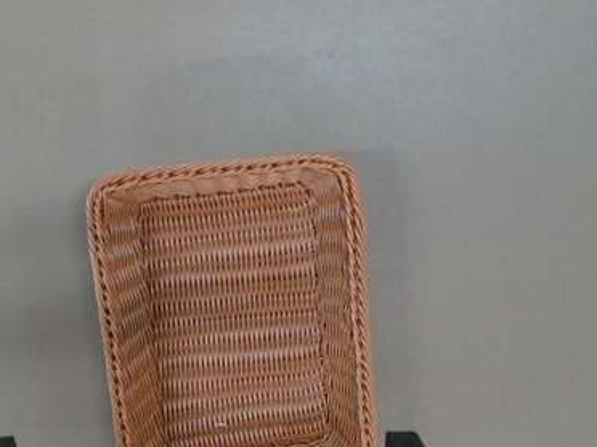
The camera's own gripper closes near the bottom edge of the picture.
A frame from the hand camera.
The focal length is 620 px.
**After a 100 cm push forward along its pointing axis, is the end effector still shy of the basket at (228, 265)?**
Nope

